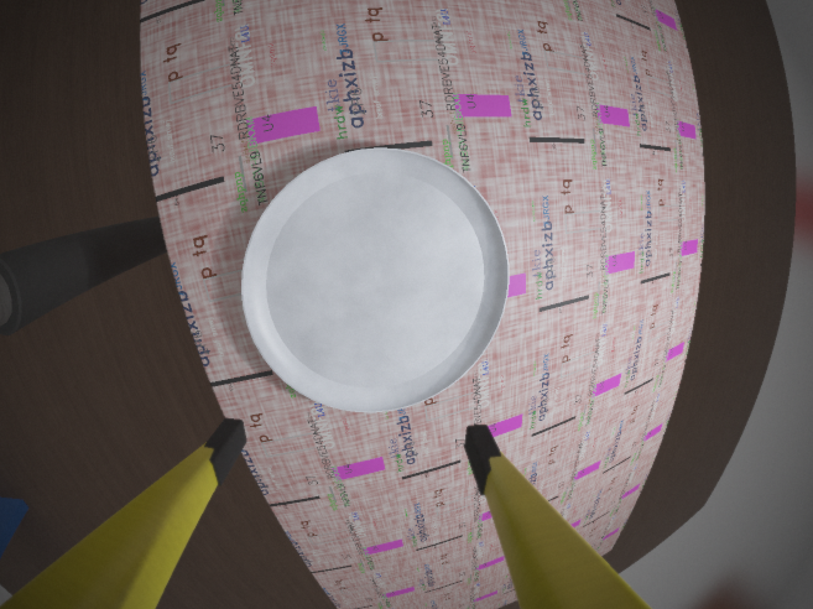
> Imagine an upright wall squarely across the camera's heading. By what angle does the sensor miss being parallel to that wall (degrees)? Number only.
67
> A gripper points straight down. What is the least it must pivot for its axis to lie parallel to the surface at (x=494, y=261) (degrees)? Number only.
55
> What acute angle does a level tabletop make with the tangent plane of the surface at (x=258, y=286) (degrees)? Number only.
31
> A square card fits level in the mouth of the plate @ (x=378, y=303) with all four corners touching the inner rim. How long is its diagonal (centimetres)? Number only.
24.1
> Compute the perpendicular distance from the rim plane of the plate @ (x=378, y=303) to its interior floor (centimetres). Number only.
1.6
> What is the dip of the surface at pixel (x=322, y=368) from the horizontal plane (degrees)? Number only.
1
